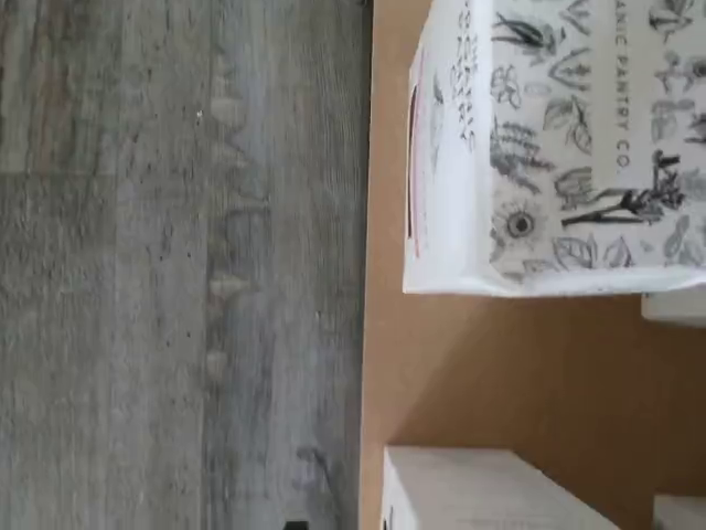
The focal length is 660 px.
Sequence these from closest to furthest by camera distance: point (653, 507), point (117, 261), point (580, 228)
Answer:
point (580, 228), point (653, 507), point (117, 261)

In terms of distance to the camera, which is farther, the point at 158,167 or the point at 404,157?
the point at 158,167

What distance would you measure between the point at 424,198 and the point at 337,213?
16.3cm

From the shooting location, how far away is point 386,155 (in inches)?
13.82

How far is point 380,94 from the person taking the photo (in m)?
0.354

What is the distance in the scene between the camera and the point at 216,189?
412 millimetres

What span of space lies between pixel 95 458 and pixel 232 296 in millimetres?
124

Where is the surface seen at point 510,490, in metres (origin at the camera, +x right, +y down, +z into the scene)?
(0.056, 0.081, 0.254)

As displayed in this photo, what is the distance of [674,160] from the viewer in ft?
0.535

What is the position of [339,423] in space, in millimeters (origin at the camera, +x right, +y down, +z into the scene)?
(-14, 90, 412)

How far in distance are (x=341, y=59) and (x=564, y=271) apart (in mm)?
300

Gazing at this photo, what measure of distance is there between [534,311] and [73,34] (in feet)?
1.052

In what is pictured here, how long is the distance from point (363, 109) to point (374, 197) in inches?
3.77

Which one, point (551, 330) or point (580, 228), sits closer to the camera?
point (580, 228)

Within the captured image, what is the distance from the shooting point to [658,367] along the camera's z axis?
34.6 cm

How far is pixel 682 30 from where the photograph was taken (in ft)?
0.547

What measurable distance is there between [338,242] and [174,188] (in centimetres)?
10.5

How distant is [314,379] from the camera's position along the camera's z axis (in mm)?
412

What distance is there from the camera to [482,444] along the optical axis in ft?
1.128

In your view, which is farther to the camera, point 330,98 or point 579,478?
point 330,98

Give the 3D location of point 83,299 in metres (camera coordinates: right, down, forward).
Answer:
(-0.168, 0.014, 0.402)

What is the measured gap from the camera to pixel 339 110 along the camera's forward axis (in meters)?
0.421

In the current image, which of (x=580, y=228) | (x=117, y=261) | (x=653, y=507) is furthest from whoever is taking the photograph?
(x=117, y=261)
